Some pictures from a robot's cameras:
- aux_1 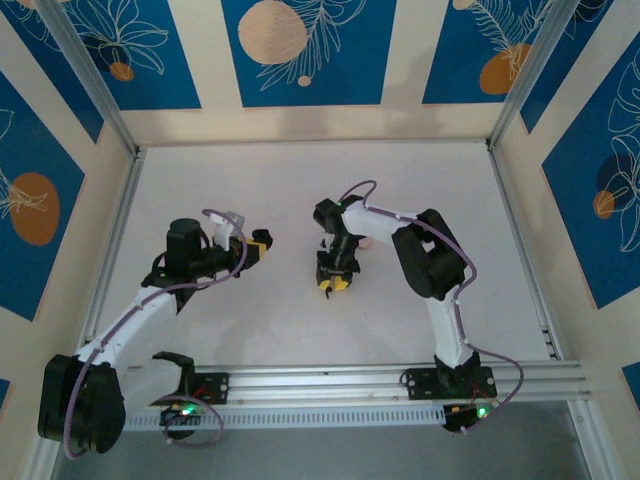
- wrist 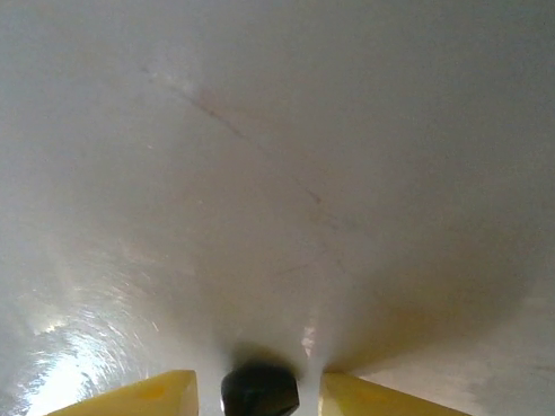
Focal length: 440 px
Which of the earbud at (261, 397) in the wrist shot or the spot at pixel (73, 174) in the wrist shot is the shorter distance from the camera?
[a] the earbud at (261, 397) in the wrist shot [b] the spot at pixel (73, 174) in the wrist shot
b

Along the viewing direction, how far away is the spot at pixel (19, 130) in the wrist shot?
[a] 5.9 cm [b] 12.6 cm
a

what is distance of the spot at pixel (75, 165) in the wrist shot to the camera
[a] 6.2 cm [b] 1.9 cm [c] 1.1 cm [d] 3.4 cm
a

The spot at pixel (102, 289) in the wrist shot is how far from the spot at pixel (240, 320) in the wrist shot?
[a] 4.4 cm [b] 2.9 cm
b

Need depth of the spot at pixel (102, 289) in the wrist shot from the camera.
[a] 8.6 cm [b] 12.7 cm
a

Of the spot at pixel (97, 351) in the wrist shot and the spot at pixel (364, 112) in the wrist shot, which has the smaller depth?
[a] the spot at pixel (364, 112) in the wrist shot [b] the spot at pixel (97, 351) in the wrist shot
a

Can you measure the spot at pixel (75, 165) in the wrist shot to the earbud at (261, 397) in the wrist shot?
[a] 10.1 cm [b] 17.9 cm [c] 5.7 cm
c

